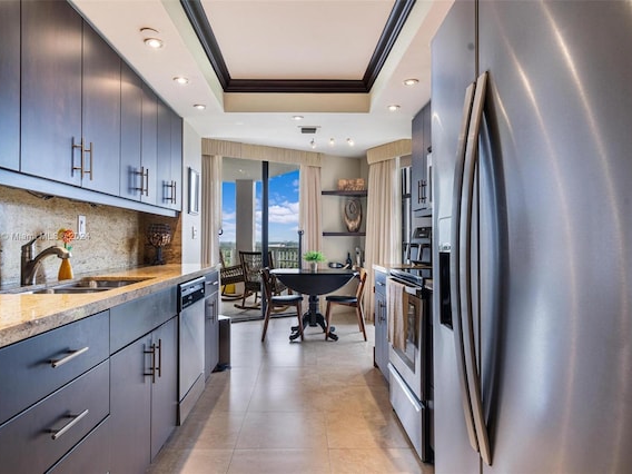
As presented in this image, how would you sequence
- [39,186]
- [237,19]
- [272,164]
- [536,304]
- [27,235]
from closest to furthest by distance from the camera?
[536,304] → [39,186] → [27,235] → [237,19] → [272,164]

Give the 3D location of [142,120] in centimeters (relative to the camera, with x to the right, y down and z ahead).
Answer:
(-122, -82, 278)

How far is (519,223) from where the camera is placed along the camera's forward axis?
0.78m

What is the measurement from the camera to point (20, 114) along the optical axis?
1.49 metres

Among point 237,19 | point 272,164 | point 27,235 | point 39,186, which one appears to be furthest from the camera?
point 272,164

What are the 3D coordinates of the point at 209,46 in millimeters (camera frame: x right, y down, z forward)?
(-763, -1368, 2847)

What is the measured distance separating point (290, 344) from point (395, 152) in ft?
9.37

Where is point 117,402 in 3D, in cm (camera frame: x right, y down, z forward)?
(-80, 67, 159)

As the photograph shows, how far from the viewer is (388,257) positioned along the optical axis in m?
5.79

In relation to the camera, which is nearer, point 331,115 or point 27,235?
point 27,235

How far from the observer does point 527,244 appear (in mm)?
753

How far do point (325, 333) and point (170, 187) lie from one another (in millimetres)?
2490

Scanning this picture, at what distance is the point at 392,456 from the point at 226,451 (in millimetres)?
905

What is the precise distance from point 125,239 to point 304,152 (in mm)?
3339

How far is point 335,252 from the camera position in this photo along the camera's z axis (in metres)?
6.36

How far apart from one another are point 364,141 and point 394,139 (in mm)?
385

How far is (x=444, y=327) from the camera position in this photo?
1.25m

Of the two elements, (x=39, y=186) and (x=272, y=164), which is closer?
(x=39, y=186)

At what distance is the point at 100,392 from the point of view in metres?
1.45

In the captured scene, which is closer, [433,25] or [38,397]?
[38,397]

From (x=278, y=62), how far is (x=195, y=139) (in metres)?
1.43

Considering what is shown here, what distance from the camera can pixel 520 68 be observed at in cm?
78

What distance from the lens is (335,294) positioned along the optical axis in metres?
6.40
